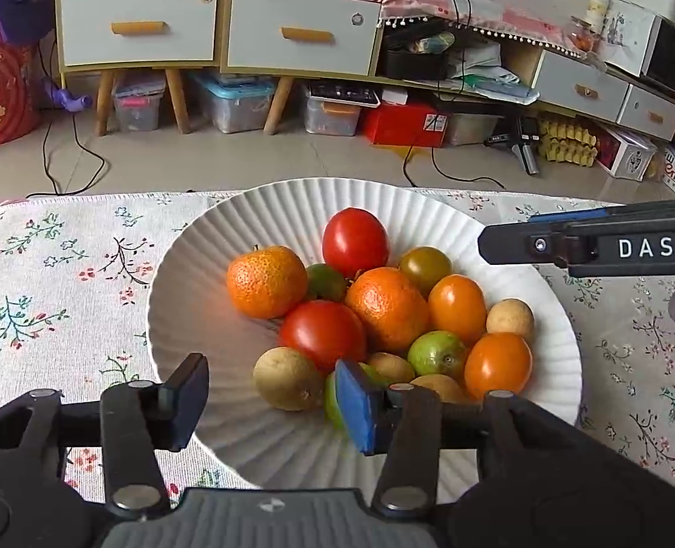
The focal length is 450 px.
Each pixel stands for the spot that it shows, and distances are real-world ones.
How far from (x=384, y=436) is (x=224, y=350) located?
10.6cm

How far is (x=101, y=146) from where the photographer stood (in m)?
0.957

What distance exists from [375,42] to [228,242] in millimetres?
966

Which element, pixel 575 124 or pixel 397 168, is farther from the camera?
pixel 575 124

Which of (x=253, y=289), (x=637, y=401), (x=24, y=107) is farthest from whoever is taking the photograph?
(x=24, y=107)

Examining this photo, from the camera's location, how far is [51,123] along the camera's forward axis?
98.9 cm

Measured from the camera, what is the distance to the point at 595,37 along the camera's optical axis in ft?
4.346

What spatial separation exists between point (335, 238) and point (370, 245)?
1.9 cm

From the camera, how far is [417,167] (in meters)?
1.149

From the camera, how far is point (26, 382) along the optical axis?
17.6 cm

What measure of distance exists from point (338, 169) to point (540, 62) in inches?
28.30

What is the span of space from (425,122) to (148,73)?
2.460 ft

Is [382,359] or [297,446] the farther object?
[382,359]

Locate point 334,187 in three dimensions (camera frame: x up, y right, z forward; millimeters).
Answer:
(53, -1, 274)

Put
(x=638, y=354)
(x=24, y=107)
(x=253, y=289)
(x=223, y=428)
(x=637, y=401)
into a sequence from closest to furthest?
(x=223, y=428) < (x=253, y=289) < (x=637, y=401) < (x=638, y=354) < (x=24, y=107)

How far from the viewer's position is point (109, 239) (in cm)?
26.2

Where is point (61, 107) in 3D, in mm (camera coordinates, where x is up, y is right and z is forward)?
(443, -715, 971)

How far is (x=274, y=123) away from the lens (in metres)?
1.119

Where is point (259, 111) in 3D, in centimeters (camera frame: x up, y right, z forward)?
(42.0, -19.3, 110.5)

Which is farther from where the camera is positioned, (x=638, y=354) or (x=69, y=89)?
(x=69, y=89)

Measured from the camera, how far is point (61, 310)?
212mm

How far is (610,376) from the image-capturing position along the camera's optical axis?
25.4cm

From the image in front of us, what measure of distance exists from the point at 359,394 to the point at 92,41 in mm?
1034
